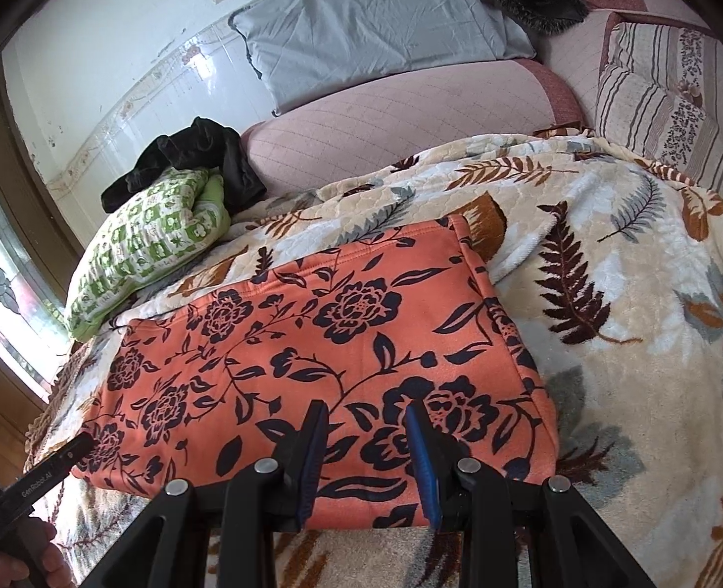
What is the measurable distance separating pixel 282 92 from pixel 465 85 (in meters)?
0.397

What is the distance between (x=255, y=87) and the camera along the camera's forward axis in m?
0.681

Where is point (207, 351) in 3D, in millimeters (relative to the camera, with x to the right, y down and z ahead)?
(-162, 57, 286)

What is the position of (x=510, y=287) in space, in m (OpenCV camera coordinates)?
(0.132, -0.009, 0.247)

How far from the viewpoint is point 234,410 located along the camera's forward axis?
20.2 centimetres

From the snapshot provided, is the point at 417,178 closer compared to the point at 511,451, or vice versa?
the point at 511,451

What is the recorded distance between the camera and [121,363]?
32.3cm

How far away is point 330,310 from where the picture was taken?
0.267m

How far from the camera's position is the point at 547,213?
30.2cm

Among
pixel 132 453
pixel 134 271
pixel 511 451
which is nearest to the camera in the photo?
pixel 511 451

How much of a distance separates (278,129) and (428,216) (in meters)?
0.403

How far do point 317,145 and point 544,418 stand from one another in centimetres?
57.0

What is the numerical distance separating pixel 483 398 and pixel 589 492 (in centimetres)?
8.9

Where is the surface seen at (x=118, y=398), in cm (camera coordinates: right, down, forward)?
(-30.8, 12.0, 27.3)

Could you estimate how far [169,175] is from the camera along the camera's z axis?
55.1 cm

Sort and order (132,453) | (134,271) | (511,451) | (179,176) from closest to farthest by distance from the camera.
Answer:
(511,451), (132,453), (134,271), (179,176)

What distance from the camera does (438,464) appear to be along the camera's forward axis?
0.073 meters

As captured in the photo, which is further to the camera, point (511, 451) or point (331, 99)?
point (331, 99)

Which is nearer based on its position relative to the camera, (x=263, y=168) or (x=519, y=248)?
(x=519, y=248)

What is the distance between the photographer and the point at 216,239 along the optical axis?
0.536 meters

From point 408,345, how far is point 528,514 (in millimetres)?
144

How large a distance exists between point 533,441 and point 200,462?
0.205 metres

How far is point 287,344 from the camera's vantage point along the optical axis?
0.782 feet
